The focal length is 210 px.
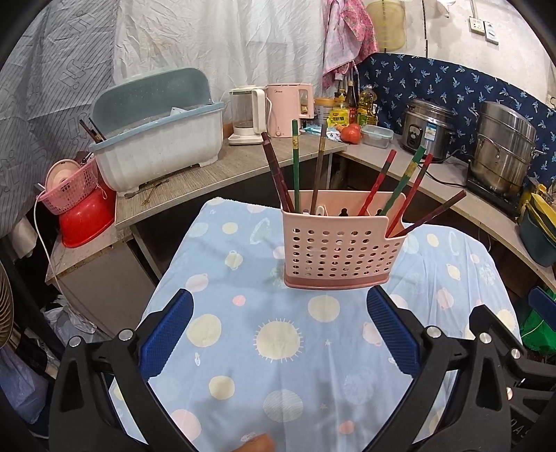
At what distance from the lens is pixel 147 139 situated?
43.3cm

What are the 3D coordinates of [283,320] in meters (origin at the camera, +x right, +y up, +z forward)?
(0.007, -0.139, 0.292)

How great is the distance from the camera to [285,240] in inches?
11.38

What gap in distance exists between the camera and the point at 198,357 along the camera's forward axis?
0.783 feet

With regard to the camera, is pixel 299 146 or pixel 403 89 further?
pixel 403 89

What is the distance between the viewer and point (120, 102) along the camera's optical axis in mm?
444

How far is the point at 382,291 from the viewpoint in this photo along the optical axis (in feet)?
0.322

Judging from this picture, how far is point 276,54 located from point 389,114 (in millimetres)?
771

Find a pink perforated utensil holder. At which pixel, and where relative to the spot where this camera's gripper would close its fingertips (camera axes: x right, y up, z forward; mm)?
(339, 249), offset (84, 3, 153)

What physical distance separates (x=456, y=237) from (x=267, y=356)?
48.2 cm

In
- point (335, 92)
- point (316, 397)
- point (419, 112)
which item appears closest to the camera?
point (316, 397)

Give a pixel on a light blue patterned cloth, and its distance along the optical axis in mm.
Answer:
[278,348], 258 mm

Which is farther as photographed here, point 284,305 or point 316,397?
point 284,305

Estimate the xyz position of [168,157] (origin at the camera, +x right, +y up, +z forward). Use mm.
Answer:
(-297, 185, 504)

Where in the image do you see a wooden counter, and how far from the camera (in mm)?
(215,174), 560 mm

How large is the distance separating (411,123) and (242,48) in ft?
2.586

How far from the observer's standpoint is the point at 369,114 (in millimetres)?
951

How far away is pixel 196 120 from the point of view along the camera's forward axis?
0.492m

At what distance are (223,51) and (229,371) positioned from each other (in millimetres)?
978

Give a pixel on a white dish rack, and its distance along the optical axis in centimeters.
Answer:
[156, 146], 46.3 centimeters

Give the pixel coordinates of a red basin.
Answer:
(80, 209)

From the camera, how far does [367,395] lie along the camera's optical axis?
19.0cm
